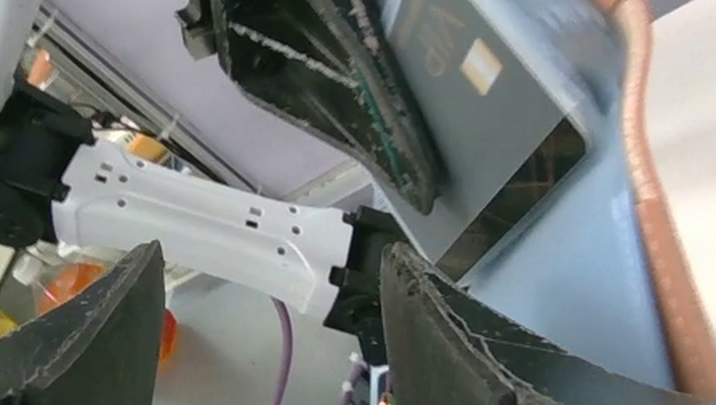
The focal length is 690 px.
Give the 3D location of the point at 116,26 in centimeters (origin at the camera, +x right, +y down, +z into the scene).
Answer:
(-26.0, -18.9, 71.1)

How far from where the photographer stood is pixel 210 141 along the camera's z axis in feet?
2.665

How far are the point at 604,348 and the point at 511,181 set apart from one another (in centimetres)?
4.1

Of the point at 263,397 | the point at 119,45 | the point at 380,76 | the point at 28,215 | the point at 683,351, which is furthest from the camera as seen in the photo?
the point at 119,45

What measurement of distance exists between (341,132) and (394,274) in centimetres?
7.7

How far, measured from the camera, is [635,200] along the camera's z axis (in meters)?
0.131

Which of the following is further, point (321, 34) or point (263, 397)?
point (263, 397)

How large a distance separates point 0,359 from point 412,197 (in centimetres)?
11.9

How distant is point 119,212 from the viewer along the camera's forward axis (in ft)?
1.425

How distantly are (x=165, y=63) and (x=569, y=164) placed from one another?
2.185 feet

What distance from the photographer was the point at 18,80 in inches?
16.97

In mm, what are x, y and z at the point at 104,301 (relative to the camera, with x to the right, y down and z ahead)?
(-39, 15, 103)

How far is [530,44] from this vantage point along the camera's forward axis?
0.135 metres

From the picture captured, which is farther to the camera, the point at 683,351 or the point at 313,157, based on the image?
the point at 313,157

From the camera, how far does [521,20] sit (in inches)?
5.37

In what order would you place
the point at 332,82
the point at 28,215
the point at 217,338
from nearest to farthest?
1. the point at 332,82
2. the point at 28,215
3. the point at 217,338

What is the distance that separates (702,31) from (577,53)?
53.4 cm

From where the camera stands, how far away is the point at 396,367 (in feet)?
0.412

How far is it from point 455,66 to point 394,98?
0.021 metres

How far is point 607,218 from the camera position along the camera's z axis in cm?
13.8

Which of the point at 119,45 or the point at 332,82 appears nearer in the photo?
the point at 332,82

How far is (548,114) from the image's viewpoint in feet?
0.459

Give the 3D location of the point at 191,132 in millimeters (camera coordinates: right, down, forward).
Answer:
(-199, -84, 802)
